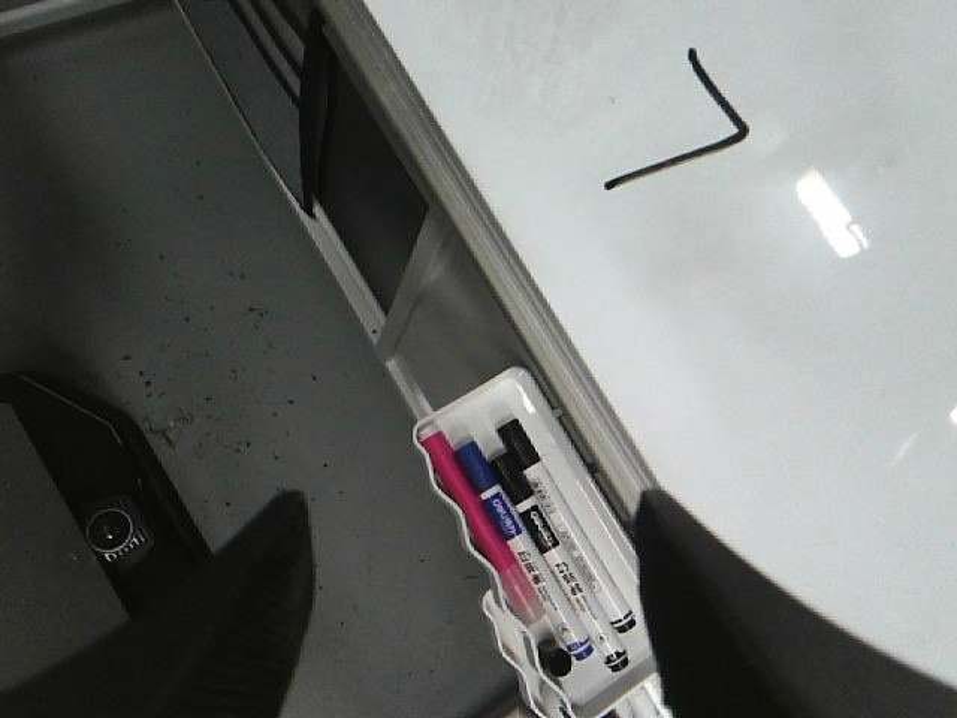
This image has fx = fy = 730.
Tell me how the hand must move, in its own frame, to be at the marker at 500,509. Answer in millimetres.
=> right by 13 mm, down by 178 mm and forward by 280 mm
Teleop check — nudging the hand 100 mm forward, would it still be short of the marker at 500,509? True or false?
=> true
